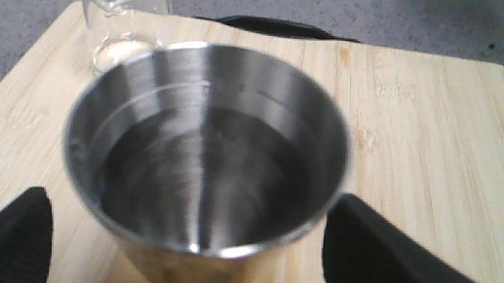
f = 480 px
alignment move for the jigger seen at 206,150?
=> Right: 0.004 m; up: 0.014 m
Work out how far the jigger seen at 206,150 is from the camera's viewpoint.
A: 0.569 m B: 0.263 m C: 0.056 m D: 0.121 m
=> D: 0.121 m
